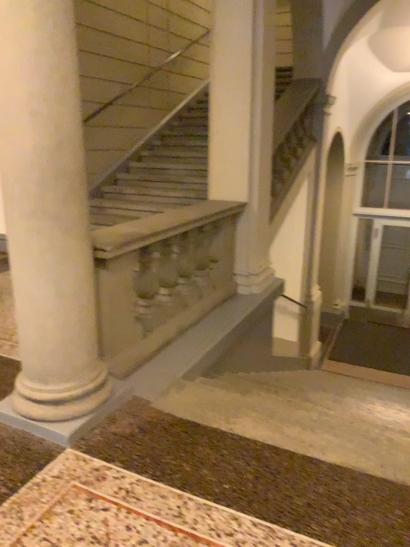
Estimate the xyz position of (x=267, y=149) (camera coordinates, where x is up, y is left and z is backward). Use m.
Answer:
(1.09, -0.58, -4.23)

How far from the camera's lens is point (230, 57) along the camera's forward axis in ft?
13.1

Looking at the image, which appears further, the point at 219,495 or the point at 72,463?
the point at 72,463

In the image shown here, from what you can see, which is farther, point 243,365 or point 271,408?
point 243,365

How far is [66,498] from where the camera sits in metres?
1.89

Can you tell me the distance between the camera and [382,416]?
2.83 metres

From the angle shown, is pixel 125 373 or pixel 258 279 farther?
pixel 258 279

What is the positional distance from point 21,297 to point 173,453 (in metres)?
1.04

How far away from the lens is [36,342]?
7.44ft

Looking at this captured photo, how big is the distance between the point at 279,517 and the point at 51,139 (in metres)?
1.84

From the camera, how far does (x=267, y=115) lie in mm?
4145

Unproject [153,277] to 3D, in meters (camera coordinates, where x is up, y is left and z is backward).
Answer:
(-0.07, 0.36, -3.24)

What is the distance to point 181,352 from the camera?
3.21 m

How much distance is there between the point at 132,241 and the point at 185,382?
934 mm

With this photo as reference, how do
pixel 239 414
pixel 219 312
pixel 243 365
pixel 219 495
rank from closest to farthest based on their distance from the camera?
pixel 219 495, pixel 239 414, pixel 219 312, pixel 243 365

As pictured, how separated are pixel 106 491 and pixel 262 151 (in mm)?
3175

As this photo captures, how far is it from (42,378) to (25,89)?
1367 mm

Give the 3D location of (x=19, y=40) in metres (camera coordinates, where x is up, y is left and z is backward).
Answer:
(0.94, 0.77, -1.90)

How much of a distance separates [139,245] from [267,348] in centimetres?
232

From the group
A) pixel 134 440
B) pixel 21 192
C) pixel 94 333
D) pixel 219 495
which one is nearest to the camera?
pixel 219 495

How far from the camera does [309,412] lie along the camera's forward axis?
8.76ft

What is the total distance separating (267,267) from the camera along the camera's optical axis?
469 centimetres

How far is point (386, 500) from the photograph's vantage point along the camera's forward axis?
189cm
